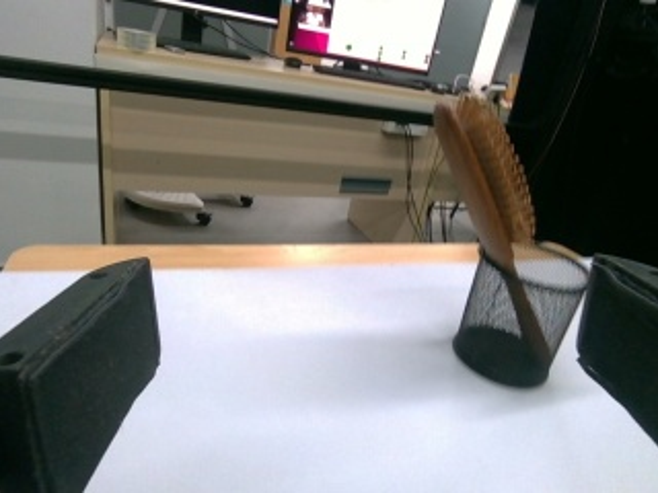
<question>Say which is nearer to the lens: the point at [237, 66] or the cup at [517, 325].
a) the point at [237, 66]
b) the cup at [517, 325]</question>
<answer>b)</answer>
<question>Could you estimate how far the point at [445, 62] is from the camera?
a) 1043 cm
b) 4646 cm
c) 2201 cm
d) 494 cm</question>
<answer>d)</answer>
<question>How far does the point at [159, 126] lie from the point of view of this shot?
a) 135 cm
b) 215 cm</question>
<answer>a)</answer>
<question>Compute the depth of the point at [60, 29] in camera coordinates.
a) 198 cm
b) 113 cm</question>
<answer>b)</answer>
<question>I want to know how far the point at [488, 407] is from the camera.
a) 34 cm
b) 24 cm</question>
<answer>a)</answer>
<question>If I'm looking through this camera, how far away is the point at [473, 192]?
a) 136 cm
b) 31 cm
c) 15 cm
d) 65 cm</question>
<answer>b)</answer>
